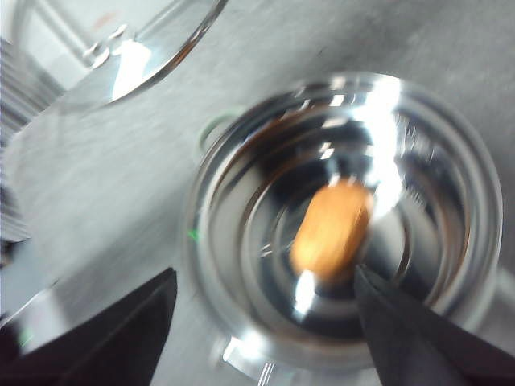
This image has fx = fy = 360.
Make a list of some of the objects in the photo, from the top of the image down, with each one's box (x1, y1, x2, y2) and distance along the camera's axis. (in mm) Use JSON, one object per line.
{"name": "stainless steel bowl", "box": [187, 73, 502, 375], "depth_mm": 320}
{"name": "orange object", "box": [290, 179, 373, 281], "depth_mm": 301}

